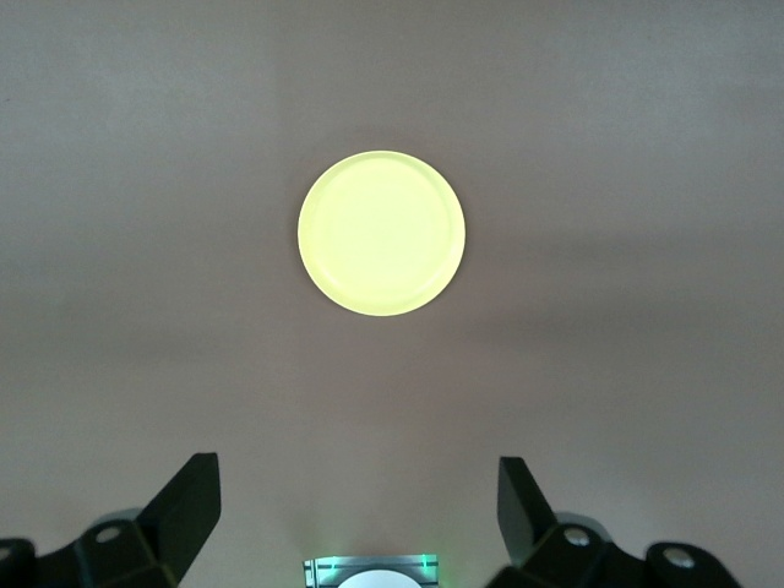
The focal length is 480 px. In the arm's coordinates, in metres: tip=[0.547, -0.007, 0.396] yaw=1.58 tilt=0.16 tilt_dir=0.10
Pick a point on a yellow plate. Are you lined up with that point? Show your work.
Yellow plate: at (382, 226)
Spot straight below the gripper: (376, 252)
Error right in the picture ~ 0.007 m
Error up in the picture ~ 0.031 m
Picture right, in the arm's axes = (cos(yaw), sin(yaw)) = (cos(1.58), sin(1.58)) = (-0.009, 1.000)
Picture up, in the arm's axes = (-sin(yaw), cos(yaw)) = (-1.000, -0.009)
Move = error right * picture right + error up * picture up = 0.007 * (-0.009, 1.000) + 0.031 * (-1.000, -0.009) = (-0.031, 0.007) m
Goal = tip + move = (0.547, -0.007) + (-0.031, 0.007) = (0.516, 0.000) m
Distance to move = sqrt((-0.031)**2 + 0.007**2) = 0.032 m
Lined up (within 0.02 m)? 0.032 >= 0.02, so no
